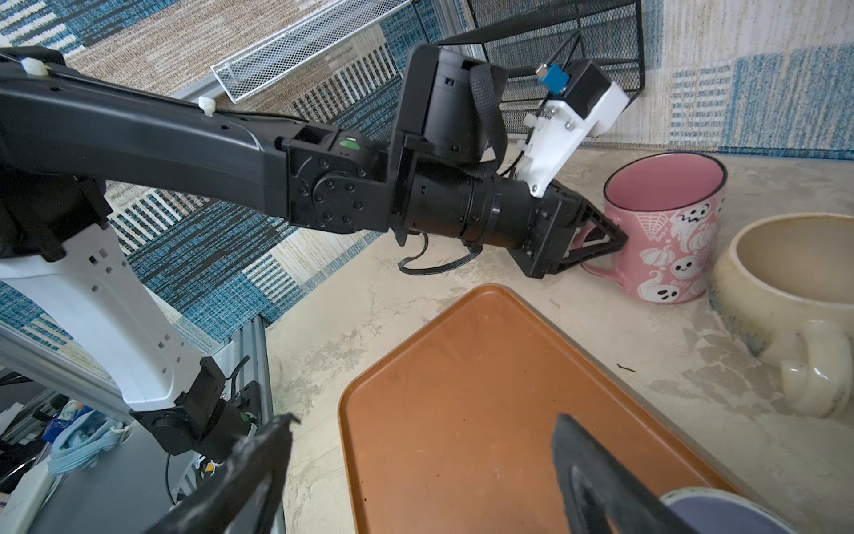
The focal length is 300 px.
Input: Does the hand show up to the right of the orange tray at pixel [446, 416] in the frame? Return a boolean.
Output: False
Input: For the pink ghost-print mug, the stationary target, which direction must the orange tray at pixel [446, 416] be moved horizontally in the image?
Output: right
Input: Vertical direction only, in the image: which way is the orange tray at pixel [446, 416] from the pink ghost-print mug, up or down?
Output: down
